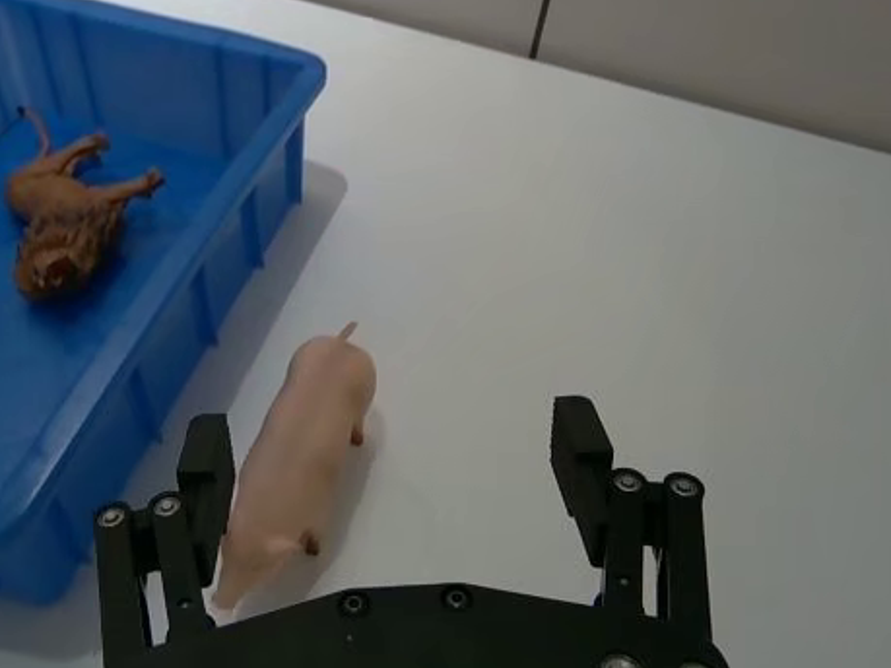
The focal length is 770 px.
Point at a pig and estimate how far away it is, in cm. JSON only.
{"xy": [301, 461], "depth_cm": 23.0}
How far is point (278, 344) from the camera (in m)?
0.315
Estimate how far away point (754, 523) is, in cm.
27.5
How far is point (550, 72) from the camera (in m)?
0.479
